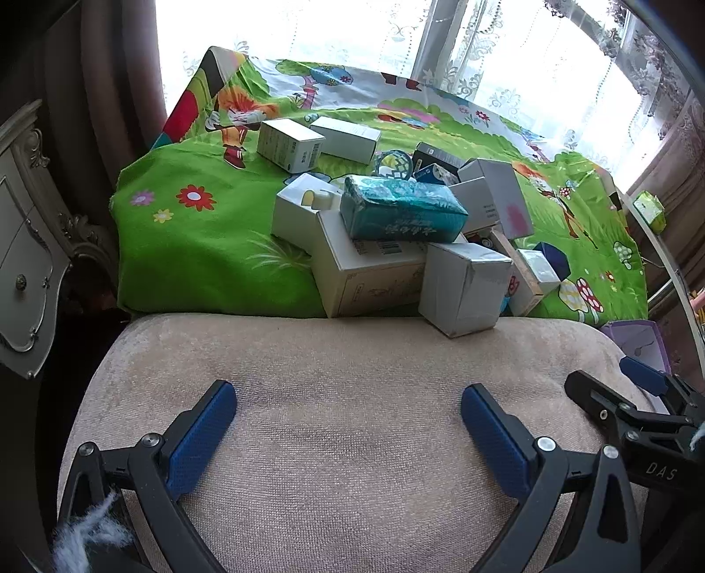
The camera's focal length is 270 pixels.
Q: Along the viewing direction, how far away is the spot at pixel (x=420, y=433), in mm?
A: 94 millimeters
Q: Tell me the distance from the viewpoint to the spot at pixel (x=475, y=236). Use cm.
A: 19.6 centimeters
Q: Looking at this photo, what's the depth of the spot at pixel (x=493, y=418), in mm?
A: 81 millimeters
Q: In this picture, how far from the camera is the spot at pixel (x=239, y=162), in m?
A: 0.237 meters
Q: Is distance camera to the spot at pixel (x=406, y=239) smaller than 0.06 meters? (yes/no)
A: no
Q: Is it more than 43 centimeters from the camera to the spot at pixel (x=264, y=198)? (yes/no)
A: no
